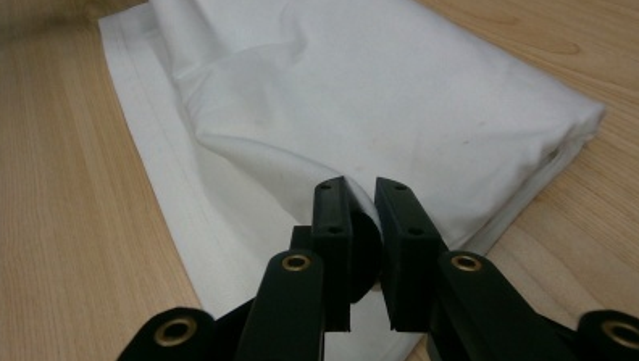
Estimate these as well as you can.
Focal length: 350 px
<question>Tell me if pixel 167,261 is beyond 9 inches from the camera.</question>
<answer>no</answer>
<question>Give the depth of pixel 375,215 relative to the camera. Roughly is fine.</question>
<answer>4 inches</answer>
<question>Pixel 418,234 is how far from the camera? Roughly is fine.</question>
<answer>3 inches</answer>
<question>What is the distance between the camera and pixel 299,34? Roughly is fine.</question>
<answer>9 inches</answer>
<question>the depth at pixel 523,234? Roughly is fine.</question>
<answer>6 inches</answer>
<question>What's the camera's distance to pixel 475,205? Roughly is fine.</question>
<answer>5 inches</answer>
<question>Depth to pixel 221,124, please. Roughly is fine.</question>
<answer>7 inches</answer>
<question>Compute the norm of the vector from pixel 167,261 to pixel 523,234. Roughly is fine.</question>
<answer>6 inches</answer>
